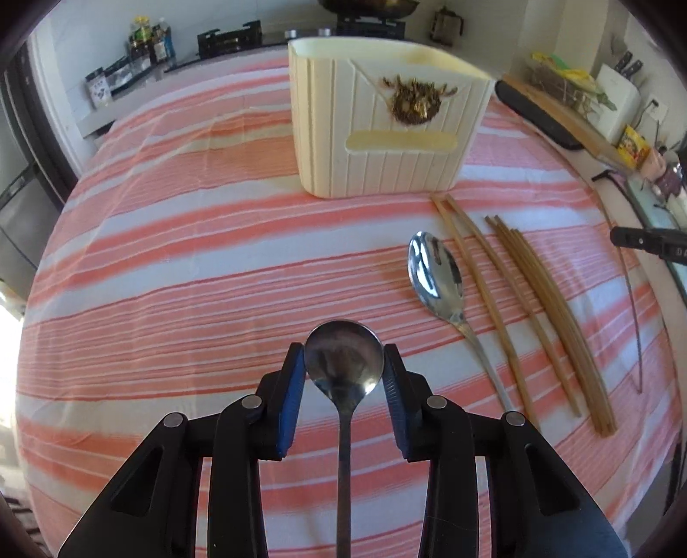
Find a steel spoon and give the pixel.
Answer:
(344, 430)

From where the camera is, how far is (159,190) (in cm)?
22.6

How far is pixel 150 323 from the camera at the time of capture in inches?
6.17

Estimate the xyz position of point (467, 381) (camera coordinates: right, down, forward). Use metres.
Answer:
(0.079, 0.065, 0.149)

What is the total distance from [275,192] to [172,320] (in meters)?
0.14

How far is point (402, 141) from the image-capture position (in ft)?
0.60

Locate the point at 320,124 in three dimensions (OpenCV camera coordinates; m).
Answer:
(-0.016, -0.107, 0.163)

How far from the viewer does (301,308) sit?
0.17 metres

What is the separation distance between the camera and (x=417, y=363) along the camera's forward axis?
6.12 inches

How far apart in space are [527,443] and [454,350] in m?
0.11

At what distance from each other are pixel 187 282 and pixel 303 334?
0.10 meters

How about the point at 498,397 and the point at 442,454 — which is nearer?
the point at 442,454

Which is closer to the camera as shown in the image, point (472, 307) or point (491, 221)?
point (472, 307)

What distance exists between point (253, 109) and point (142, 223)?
0.23 m

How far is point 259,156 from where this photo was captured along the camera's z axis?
0.834 feet

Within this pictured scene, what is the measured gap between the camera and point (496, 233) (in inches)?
8.54

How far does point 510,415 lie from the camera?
0.202ft

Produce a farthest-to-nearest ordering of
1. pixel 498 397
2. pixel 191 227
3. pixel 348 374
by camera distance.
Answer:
pixel 191 227, pixel 498 397, pixel 348 374

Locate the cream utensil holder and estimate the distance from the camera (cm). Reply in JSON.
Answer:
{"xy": [379, 140], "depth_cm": 18.0}
